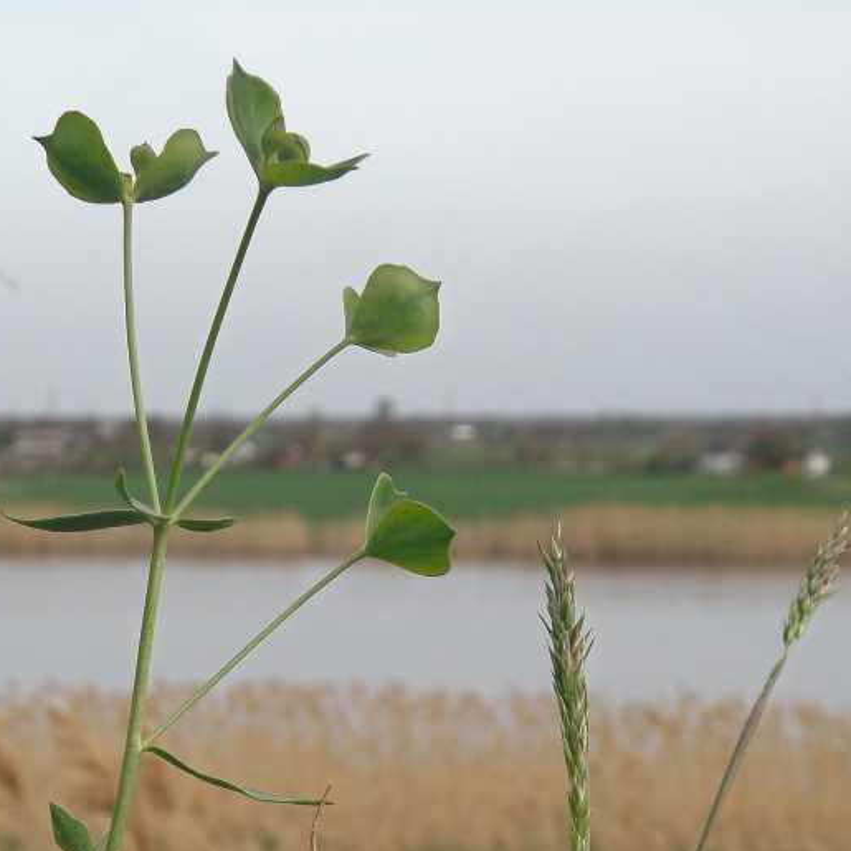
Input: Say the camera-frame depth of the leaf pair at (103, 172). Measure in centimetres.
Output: ~27.2 centimetres
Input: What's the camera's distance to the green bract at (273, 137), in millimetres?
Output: ~262 millimetres
